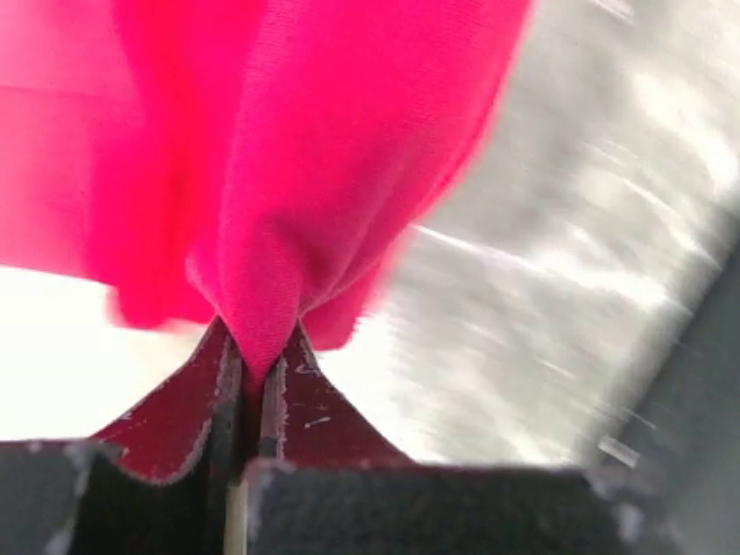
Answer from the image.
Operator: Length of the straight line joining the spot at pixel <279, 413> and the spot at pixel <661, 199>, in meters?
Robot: 0.188 m
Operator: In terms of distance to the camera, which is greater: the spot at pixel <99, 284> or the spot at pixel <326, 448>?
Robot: The spot at pixel <99, 284>
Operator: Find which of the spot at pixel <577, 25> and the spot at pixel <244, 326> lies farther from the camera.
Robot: The spot at pixel <577, 25>
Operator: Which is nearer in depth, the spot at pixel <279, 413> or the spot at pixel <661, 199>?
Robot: The spot at pixel <279, 413>
